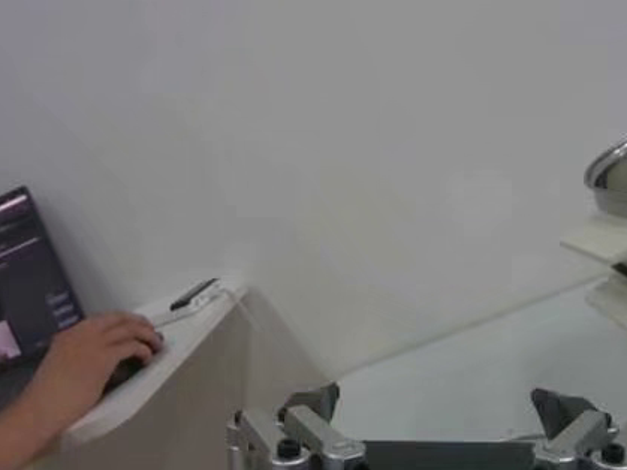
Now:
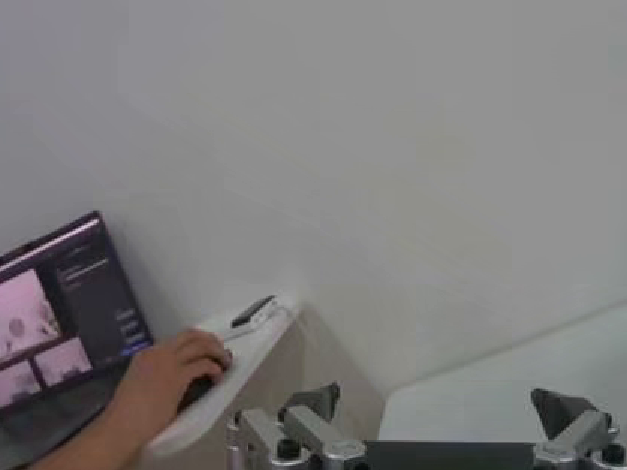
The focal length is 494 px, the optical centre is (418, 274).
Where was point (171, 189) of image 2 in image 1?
[106, 166]
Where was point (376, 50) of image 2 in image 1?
[322, 27]
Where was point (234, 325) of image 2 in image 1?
[173, 308]
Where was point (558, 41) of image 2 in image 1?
[505, 25]
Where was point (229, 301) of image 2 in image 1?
[168, 287]
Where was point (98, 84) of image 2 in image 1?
[23, 51]
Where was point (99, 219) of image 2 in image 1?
[27, 195]
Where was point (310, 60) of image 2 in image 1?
[253, 35]
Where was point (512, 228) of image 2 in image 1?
[459, 213]
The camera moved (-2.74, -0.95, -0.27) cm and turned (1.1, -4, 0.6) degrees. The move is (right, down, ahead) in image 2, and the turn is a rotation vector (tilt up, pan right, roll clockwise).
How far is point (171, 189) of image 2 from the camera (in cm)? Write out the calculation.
Same point in image 1: (106, 166)
Lens distortion: small
Without the rotation = (106, 166) rotated by (-1.1, 4, -0.6) degrees = (152, 183)
Shift in x = 152 - 171 = -19 px
Pixels from centre = 152 - 418 = -266 px
Depth = (focal length * move right - pixels from centre * move ahead) / shift = (494 * (-2.74) - (-266) * (-0.27)) / (-19) = (-1353.56 - 71.82) / (-19) = -1425.38 / (-19) = 75.0 cm
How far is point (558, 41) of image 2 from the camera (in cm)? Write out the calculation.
Same point in image 1: (505, 25)
Lens distortion: small
Without the rotation = (505, 25) rotated by (-1.1, 4, -0.6) degrees = (537, 32)
Shift in x = 537 - 558 = -21 px
Pixels from centre = 537 - 418 = 119 px
Depth = (focal length * move right - pixels from centre * move ahead) / shift = (494 * (-2.74) - 119 * (-0.27)) / (-21) = (-1353.56 - (-32.13)) / (-21) = -1321.43 / (-21) = 62.9 cm
